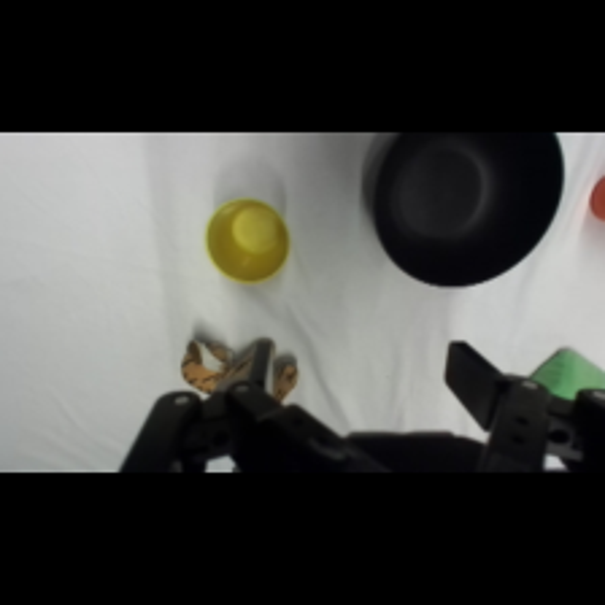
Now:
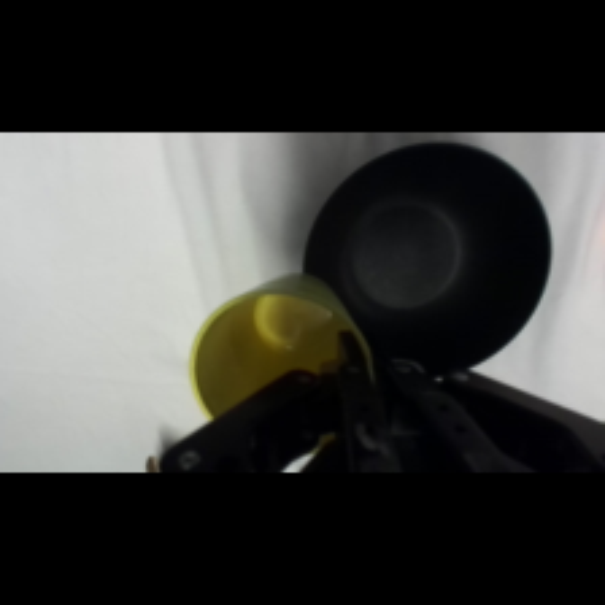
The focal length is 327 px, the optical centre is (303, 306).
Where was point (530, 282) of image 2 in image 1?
[539, 218]
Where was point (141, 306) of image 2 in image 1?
[203, 201]
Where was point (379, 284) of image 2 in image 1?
[416, 213]
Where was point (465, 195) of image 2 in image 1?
[502, 147]
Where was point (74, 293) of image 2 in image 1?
[138, 177]
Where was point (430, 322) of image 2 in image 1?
[451, 250]
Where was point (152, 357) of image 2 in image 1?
[203, 252]
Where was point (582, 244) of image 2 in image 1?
[570, 205]
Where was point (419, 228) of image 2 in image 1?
[458, 170]
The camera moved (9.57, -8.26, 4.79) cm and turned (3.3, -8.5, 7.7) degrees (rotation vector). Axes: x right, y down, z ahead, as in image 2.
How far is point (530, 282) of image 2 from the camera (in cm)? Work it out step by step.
In image 1: (539, 218)
Lens distortion: small
Corrected for the turn = (539, 218) rotated by (-3.3, 8.5, -7.7) degrees = (602, 191)
Disparity in y = 191 - 282 = -91 px
Pixels from centre = 191 - 306 = -115 px
Depth = (focal length * move down - pixels from centre * move ahead) / disparity = (327 * (-8.26) - (-115) * 4.79) / (-91) = (-2701.02 - (-550.85)) / (-91) = -2150.17 / (-91) = 23.6 cm
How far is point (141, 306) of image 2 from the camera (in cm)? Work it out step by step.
In image 1: (203, 201)
Lens distortion: small
Corrected for the turn = (203, 201) rotated by (-3.3, 8.5, -7.7) degrees = (244, 235)
Disparity in x = 244 - 141 = 103 px
Pixels from centre = 244 - 303 = -59 px
Depth = (focal length * move right - pixels from centre * move ahead) / disparity = (327 * 9.57 - (-59) * 4.79) / 103 = (3129.39 - (-282.61)) / 103 = 3412 / 103 = 33.1 cm
